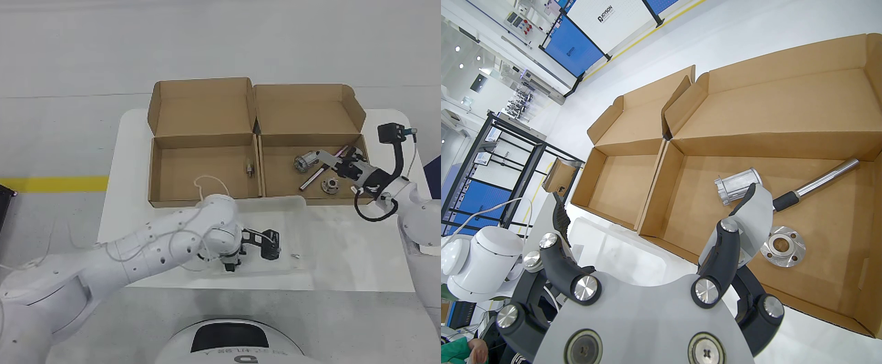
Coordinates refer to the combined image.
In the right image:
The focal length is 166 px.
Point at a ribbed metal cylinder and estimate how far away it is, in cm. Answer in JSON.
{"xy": [737, 184], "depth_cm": 25.8}
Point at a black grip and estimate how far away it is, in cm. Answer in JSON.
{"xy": [786, 201], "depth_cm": 23.2}
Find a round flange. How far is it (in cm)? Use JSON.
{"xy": [783, 246], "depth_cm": 21.4}
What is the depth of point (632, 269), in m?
0.377
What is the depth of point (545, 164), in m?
3.242
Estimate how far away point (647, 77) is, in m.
2.033
